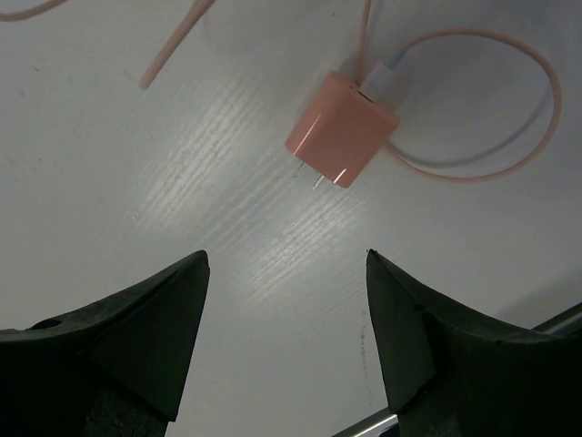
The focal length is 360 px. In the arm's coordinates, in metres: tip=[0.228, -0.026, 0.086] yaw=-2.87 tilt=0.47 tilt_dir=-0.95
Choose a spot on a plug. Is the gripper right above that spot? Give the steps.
Plug: pixel (342, 129)
Spot straight below the gripper: (313, 191)
Gap right in the picture ~ 0.018 m
Gap up in the picture ~ 0.045 m
Picture right, in the arm's axes = (cos(yaw), sin(yaw)) = (cos(-2.87), sin(-2.87)) = (-0.963, -0.268)
Picture up, in the arm's axes = (-sin(yaw), cos(yaw)) = (0.268, -0.963)
Move = gap right * picture right + gap up * picture up = 0.018 * (-0.963, -0.268) + 0.045 * (0.268, -0.963) = (-0.005, -0.048) m
Goal = tip + move = (0.228, -0.026) + (-0.005, -0.048) = (0.223, -0.074) m
Length of the move = sqrt((-0.005)**2 + (-0.048)**2) = 0.048 m
Lined up (within 0.02 m)? 0.048 >= 0.02, so no
